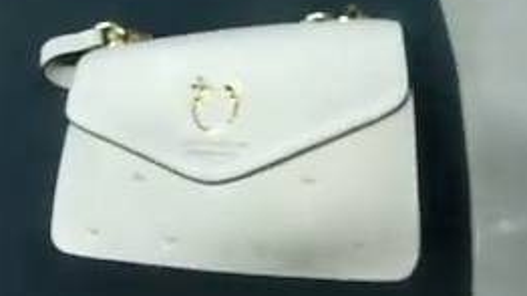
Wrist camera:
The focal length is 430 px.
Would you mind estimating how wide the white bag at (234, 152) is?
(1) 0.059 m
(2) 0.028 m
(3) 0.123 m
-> 3
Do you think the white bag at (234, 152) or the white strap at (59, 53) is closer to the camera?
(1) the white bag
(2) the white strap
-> 1
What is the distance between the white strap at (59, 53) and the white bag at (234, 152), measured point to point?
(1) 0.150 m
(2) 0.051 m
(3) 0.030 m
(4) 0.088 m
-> 1
